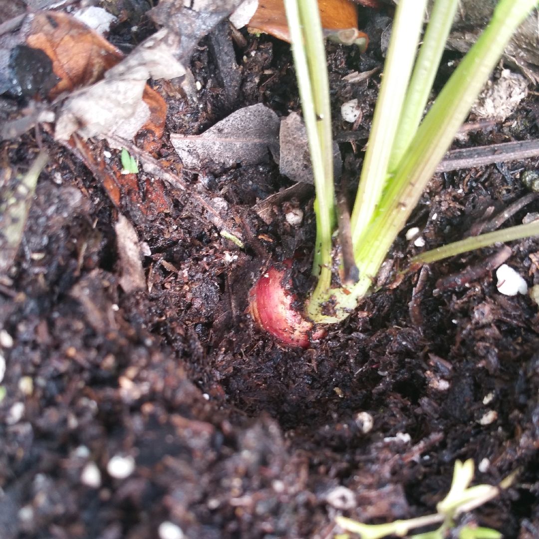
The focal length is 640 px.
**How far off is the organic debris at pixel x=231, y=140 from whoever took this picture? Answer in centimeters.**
22.6cm.

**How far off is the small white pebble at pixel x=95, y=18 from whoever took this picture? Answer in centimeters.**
21.3cm.

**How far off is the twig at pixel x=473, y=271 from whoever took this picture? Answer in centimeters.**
20.9cm.

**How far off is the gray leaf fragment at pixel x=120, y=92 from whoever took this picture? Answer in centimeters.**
19.4cm.

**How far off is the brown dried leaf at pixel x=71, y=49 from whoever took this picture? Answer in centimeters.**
19.8cm.

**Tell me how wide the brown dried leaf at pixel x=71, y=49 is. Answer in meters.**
0.024m.

